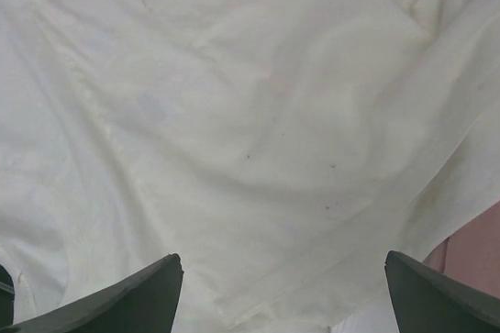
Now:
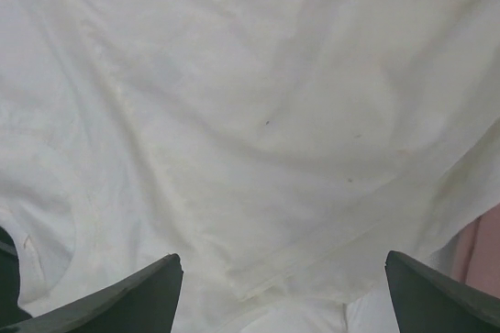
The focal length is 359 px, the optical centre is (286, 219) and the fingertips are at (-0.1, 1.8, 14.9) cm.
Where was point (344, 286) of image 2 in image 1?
[328, 309]
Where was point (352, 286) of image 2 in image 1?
[336, 309]
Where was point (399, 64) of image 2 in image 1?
[366, 101]
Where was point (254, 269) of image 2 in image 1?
[241, 297]
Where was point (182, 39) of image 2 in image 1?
[165, 82]
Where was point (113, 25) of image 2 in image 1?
[101, 71]
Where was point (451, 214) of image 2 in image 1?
[424, 236]
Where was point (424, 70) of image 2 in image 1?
[389, 105]
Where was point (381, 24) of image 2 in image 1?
[348, 64]
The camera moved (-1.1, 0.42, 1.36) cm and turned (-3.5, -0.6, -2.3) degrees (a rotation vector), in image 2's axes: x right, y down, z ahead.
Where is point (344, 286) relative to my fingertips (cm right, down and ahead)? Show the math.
Same point in image 1: (328, 309)
Lens distortion: small
Without the rotation = (328, 309) rotated by (3.5, 0.6, 2.3) degrees = (328, 288)
Shift in x = 328 − 344 = -16 px
Pixels from centre = 328 − 286 = 42 px
Depth = (focal length × move right − pixels from centre × move ahead) / shift = (359 × (-1.1) − 42 × 1.36) / (-16) = (-394.9 − 57.12) / (-16) = -452.02 / (-16) = 28.3 cm
Right of the camera = (x − centre x) × depth / focal length = (344 − 286) × 28.3 / 359 = 4.6 cm
Down from the camera = (y − centre y) × depth / focal length = (286 − 219) × 28.3 / 359 = 5.3 cm
Offset = (right, down, depth) − fingertips = (4.6, 5.3, 28.3) − (-0.1, 1.8, 14.9) = (4.7, 3.5, 13.4) cm
Would closing now pinch that exact spot? no
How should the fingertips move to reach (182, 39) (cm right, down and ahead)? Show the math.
Same point in image 1: (165, 82)
Lens distortion: small
Without the rotation = (165, 82) rotated by (3.5, 0.6, 2.3) degrees = (172, 52)
Shift in y = 52 − 39 = 13 px
Pixels from centre = 52 − 219 = -167 px
Depth = (focal length × move down − pixels from centre × move ahead) / shift = (359 × 0.42 − (-167) × 1.36) / 13 = (150.78 − (-227.12)) / 13 = 377.9 / 13 = 29.1 cm
Right of the camera = (x − centre x) × depth / focal length = (182 − 286) × 29.1 / 359 = -8.4 cm
Down from the camera = (y − centre y) × depth / focal length = (39 − 219) × 29.1 / 359 = -14.6 cm
Offset = (right, down, depth) − fingertips = (-8.4, -14.6, 29.1) − (-0.1, 1.8, 14.9) = (-8.3, -16.4, 14.2) cm
Would closing now pinch that exact spot? no
